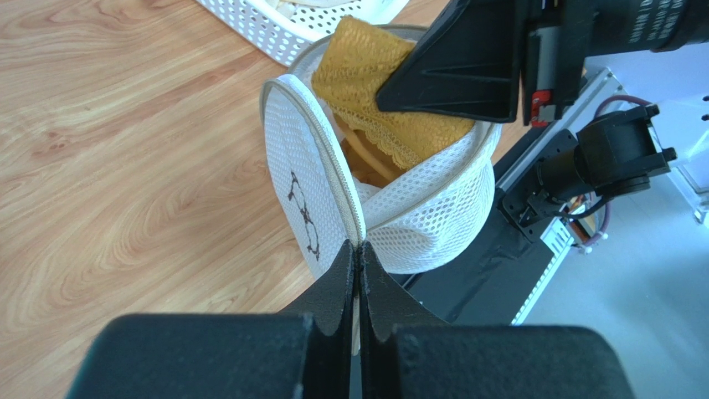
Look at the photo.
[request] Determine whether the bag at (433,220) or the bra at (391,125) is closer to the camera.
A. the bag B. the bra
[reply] A
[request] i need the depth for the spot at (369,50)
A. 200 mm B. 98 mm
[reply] A
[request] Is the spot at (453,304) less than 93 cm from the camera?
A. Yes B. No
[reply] A
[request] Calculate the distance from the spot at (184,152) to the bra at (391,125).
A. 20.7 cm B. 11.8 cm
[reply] A
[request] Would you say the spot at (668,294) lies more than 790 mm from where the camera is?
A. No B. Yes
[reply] A
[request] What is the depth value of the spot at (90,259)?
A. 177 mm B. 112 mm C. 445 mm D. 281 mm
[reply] D
